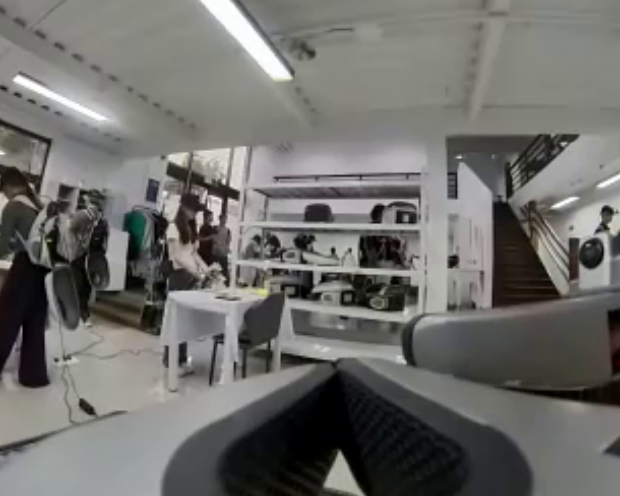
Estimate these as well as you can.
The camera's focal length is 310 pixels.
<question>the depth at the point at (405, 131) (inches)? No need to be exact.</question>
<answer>Its depth is about 123 in.</answer>
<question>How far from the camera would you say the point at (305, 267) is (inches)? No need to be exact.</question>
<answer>I'd say 115 in.</answer>
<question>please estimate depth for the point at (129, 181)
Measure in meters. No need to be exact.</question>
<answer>4.43 m, roughly.</answer>
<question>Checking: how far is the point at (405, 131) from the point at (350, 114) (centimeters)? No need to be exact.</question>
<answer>Roughly 68 cm in a straight line.</answer>
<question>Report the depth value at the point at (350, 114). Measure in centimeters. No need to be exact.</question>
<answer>The camera is 335 cm from the point at (350, 114).</answer>
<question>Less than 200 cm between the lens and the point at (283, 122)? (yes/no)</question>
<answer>No</answer>
